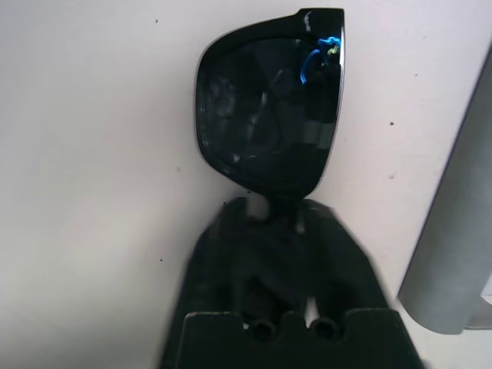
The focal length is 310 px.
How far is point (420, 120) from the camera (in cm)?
13.4
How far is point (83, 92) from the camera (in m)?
0.111
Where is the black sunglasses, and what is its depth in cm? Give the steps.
Location: (268, 115)
Edge pixels: (261, 193), (273, 19)
Size in pixels = sqrt((273 - 261)^2 + (193 - 19)^2) = 174 px
Real size: about 6.2 cm
Depth = focal length * real size / size in pixels = 310 * 6.2 / 174 = 11.0 cm
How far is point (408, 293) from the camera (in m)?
0.170
